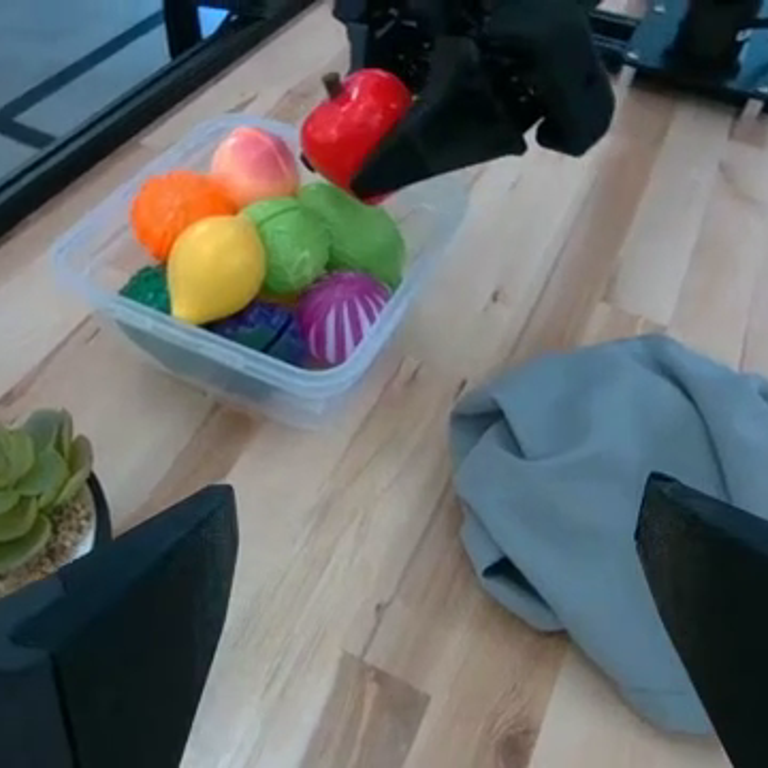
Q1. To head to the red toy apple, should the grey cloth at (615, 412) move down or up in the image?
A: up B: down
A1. A

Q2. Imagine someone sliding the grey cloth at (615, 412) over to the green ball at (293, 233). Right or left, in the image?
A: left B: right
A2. A

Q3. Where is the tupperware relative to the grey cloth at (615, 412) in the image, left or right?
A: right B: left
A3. B

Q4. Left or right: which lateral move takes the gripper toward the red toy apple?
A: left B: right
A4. A

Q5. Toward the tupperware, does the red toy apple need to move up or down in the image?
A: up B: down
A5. B

